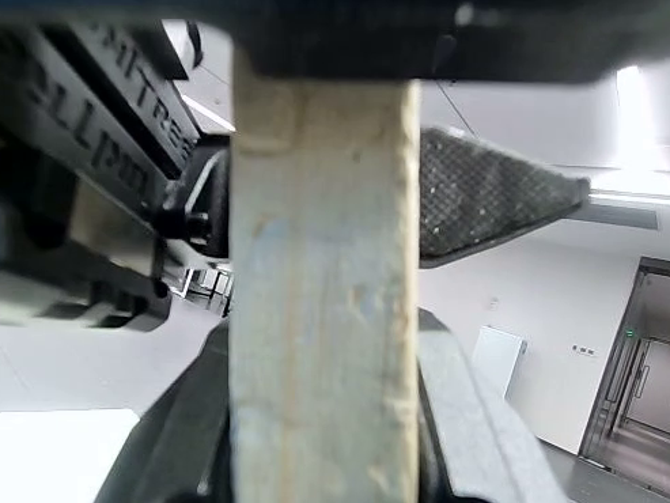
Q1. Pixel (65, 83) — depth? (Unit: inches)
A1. Close to 3.1 inches.

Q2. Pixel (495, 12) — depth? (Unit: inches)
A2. Close to 1.6 inches.

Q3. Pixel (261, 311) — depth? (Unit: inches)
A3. Close to 2.3 inches.

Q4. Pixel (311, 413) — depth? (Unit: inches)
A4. Close to 2.3 inches.

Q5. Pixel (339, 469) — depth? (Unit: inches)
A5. Close to 2.3 inches.

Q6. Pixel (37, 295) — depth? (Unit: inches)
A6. Close to 2.9 inches.

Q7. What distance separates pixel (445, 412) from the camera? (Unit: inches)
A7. 2.4 inches or so.

